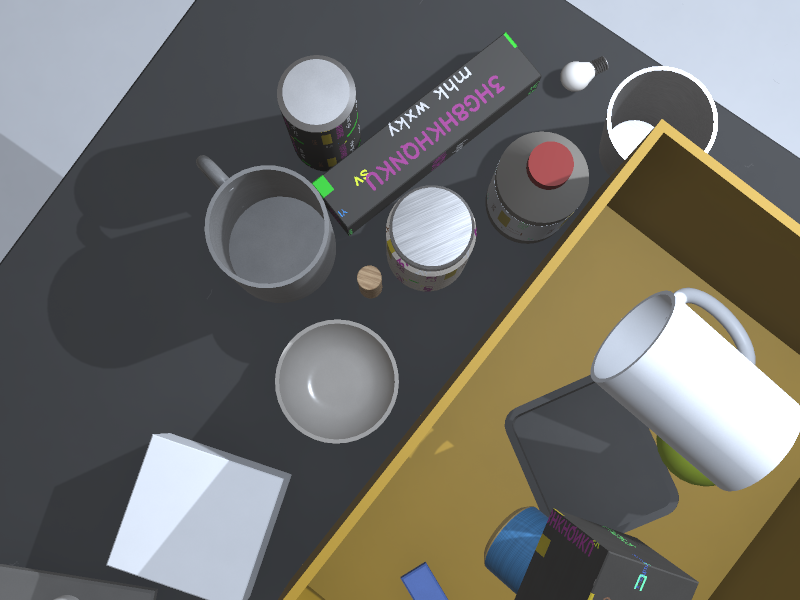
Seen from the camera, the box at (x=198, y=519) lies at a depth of 0.824 m.
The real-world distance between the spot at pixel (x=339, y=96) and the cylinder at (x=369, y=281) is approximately 0.138 m.
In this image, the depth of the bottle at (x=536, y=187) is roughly 0.791 m.
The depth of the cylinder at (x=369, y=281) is 0.848 m.
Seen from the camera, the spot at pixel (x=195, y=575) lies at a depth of 0.820 m.
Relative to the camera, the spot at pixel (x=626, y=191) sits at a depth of 0.847 m.
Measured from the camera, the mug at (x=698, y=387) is 0.685 m away.
